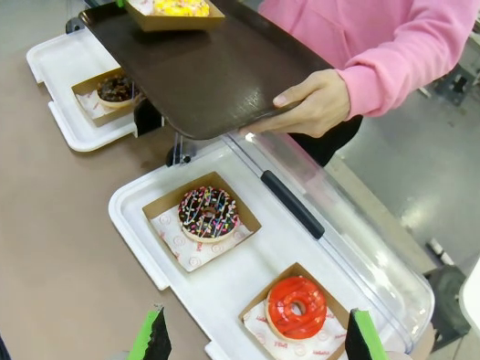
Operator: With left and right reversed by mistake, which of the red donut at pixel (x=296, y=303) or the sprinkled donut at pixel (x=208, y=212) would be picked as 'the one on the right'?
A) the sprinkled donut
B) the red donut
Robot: A)
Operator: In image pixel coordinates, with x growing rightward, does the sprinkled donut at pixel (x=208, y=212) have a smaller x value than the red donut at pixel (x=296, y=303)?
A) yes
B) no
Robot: A)
